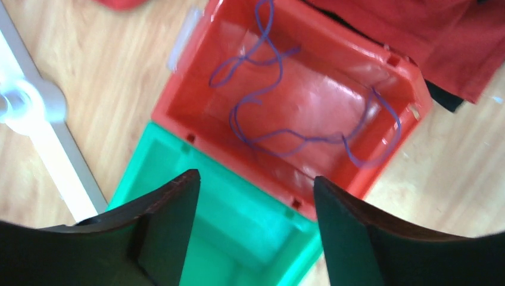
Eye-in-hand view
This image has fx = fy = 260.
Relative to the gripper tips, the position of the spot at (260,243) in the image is lower.
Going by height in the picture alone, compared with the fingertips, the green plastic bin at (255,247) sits lower.
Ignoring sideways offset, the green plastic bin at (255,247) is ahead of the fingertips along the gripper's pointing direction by 0.011 metres.
